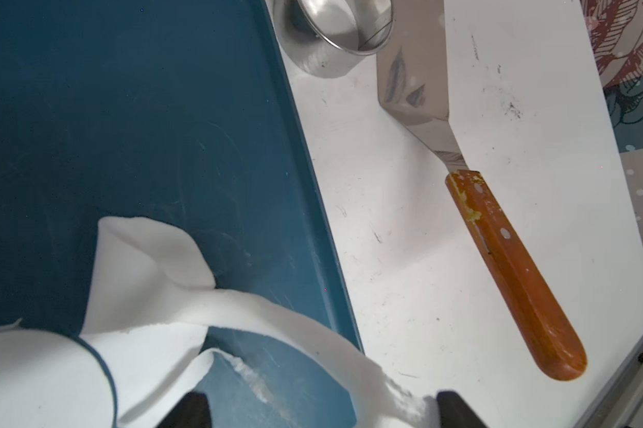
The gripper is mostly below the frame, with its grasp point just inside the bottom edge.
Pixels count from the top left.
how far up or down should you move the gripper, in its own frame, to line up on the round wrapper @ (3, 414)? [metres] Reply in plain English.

About 0.035 metres down.

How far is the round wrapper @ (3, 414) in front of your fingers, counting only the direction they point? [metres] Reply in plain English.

Around 0.021 metres forward.

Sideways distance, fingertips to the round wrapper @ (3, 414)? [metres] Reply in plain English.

That's 0.120 metres to the left.

